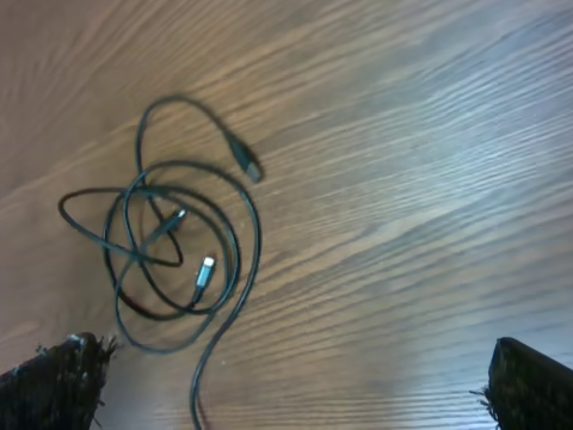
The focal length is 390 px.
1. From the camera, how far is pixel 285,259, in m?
about 0.311 m
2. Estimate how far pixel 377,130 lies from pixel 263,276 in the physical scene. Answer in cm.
about 14.8 cm
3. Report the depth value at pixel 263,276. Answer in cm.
about 32.2 cm
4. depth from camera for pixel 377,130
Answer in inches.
about 10.6 in
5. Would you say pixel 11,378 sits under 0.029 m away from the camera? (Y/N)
N
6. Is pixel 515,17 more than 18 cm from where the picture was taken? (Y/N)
Y
